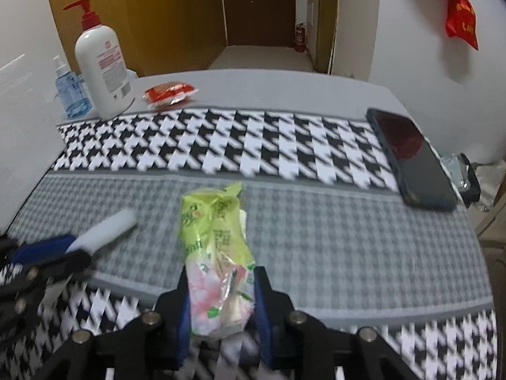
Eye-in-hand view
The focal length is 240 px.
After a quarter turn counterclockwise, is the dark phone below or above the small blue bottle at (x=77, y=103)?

above

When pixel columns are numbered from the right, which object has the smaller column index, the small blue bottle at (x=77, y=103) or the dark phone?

the dark phone

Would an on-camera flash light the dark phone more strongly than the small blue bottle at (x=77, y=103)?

yes

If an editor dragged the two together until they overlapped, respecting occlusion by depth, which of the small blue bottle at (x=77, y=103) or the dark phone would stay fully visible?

the dark phone

